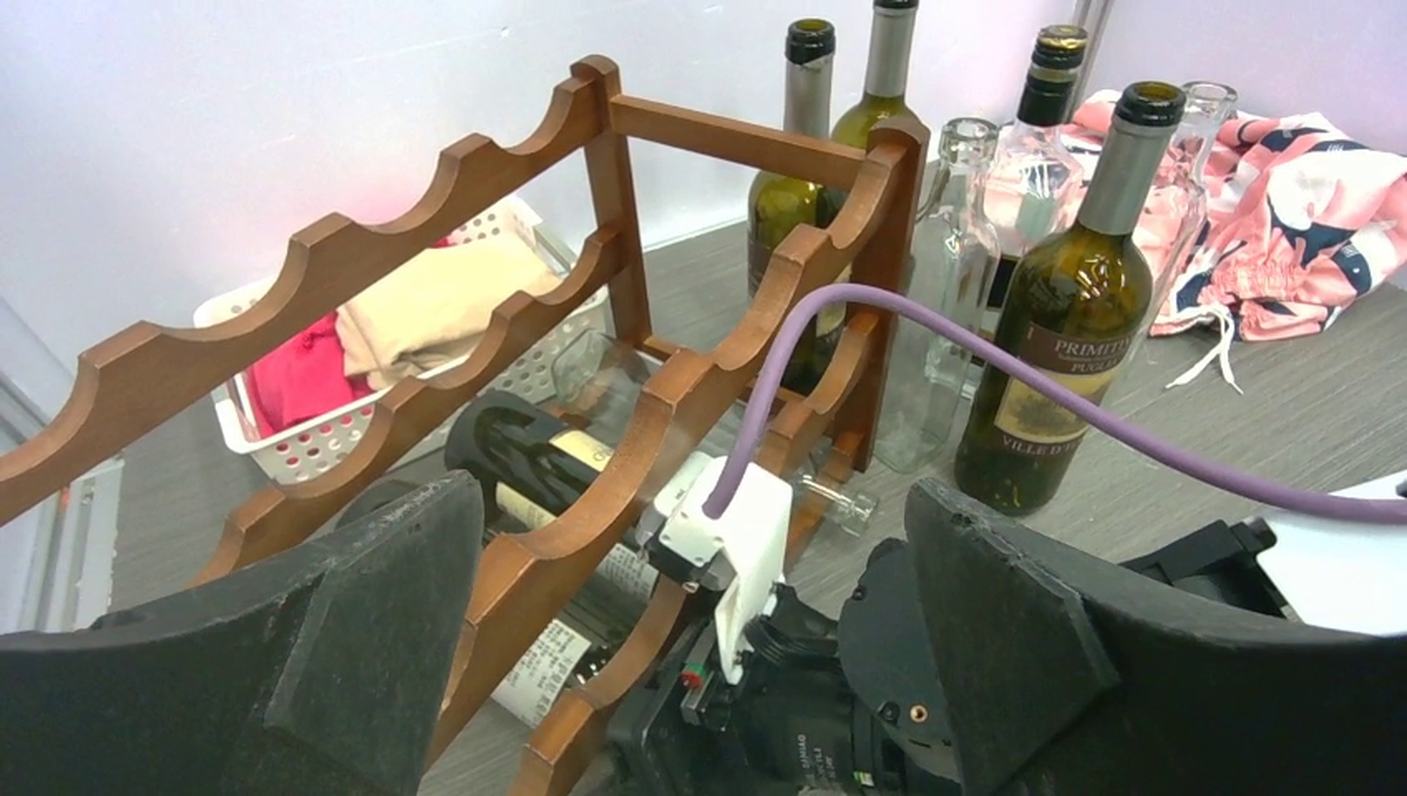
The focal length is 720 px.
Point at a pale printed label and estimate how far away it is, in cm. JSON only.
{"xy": [530, 689], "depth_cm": 37.2}
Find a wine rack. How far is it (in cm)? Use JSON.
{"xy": [535, 567], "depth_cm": 20.4}
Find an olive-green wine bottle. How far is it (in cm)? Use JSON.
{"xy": [1082, 277], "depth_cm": 38.0}
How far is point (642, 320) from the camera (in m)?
0.59
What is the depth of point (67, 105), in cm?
50.8
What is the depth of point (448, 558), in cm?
12.9
